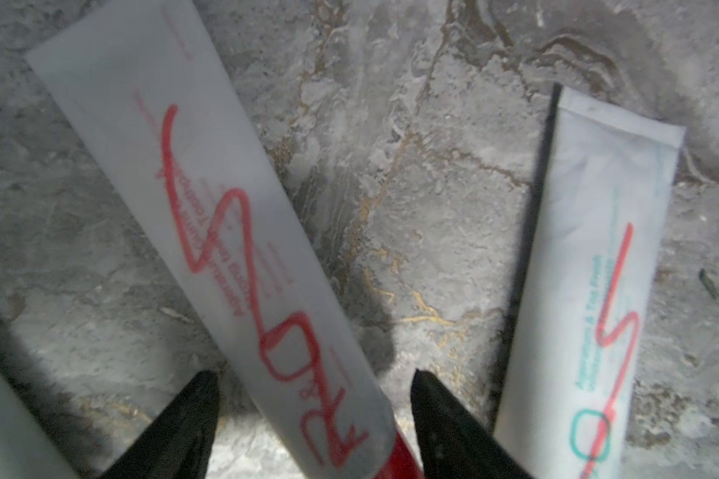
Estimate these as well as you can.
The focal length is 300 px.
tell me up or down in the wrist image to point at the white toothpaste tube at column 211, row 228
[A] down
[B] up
[B]
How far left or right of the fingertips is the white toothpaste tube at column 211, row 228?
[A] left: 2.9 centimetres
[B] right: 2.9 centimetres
[A]
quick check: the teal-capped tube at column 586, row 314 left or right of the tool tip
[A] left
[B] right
[B]
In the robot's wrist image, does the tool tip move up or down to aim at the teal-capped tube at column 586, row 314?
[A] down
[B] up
[B]
